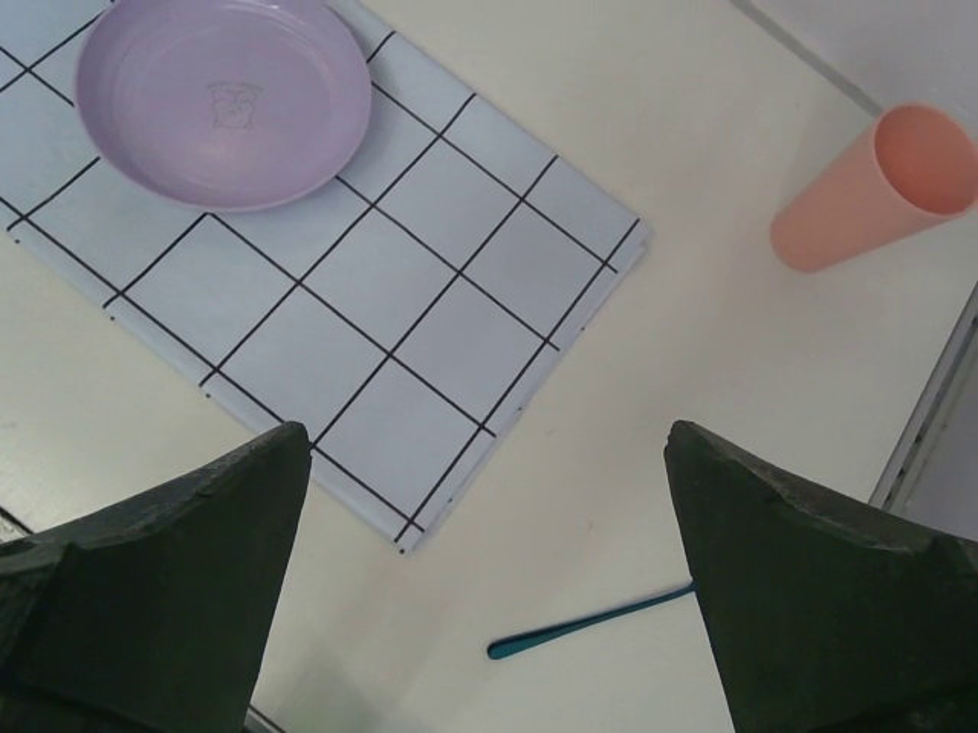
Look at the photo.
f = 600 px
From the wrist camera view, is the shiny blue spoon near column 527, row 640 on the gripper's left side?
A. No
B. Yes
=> A
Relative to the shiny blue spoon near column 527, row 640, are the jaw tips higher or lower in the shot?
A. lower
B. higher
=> B
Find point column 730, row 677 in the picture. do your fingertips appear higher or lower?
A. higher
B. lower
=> A
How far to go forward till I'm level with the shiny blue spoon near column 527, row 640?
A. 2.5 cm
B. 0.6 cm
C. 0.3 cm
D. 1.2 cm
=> A
